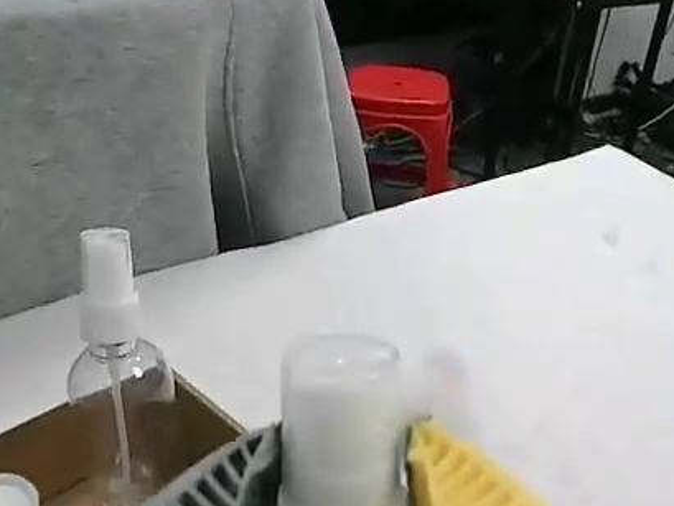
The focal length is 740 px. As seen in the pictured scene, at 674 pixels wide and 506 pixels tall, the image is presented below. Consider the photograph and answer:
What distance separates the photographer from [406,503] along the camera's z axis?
12.3 cm

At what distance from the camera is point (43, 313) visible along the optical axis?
0.52 metres

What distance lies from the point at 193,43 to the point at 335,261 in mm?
184

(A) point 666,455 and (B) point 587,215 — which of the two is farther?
(B) point 587,215

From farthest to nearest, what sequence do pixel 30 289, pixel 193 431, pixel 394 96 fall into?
pixel 394 96 → pixel 30 289 → pixel 193 431

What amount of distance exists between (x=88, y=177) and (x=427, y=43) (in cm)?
230.3

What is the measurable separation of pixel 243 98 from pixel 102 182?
117mm

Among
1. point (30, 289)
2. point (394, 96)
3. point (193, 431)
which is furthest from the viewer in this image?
point (394, 96)

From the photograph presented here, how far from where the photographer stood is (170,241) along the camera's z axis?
0.56 m

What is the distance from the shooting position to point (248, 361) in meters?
0.47

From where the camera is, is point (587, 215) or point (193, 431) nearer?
point (193, 431)

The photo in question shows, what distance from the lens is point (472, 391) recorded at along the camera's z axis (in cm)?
44.6

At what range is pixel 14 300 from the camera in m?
0.51

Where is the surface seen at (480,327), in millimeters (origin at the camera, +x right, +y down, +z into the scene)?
(97, 50, 498)

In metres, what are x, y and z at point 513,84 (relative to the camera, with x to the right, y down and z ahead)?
(0.561, -0.533, 2.371)

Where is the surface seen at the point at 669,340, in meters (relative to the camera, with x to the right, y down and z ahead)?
(0.224, 0.059, 0.490)

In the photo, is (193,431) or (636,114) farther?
(636,114)

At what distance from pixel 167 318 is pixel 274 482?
41.2 centimetres

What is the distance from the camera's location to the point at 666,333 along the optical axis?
497 mm

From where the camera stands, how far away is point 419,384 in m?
0.45

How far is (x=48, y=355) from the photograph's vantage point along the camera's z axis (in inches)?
19.20

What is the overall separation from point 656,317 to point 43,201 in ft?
1.38

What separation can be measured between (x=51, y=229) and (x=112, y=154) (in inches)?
2.62
